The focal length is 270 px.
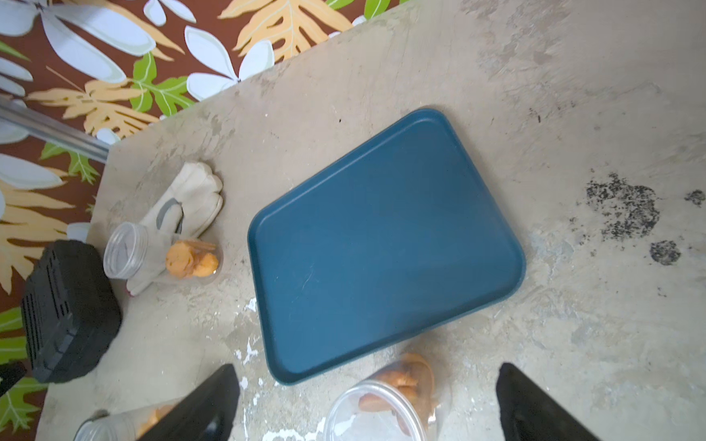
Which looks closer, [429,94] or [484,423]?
[484,423]

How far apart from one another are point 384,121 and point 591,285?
0.901 feet

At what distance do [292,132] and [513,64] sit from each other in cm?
30.9

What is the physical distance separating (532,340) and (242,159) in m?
0.46

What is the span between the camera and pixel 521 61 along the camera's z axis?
0.980 feet

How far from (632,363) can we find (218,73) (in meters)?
0.69

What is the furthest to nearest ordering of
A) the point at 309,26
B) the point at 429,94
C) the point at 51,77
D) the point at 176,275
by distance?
the point at 51,77, the point at 309,26, the point at 176,275, the point at 429,94

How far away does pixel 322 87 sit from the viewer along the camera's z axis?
43.0 centimetres

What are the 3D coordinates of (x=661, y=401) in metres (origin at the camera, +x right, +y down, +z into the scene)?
(0.228, 0.125, 0.187)

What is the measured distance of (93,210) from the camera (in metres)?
0.72

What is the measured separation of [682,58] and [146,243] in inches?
22.90

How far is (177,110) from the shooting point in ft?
2.07

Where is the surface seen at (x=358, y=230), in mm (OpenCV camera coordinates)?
(7, 12, 332)

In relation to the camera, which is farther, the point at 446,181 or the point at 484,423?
the point at 446,181

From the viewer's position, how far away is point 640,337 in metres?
0.20

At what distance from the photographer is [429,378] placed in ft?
0.78

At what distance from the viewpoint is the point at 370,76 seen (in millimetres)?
392

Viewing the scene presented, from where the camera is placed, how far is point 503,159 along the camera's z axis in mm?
280

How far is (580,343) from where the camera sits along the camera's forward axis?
8.49 inches

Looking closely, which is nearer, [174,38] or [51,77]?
[174,38]

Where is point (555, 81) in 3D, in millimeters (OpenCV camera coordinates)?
(212, -136, 277)

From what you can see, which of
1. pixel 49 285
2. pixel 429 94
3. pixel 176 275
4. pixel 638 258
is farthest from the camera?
pixel 49 285

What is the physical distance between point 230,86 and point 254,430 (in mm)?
562
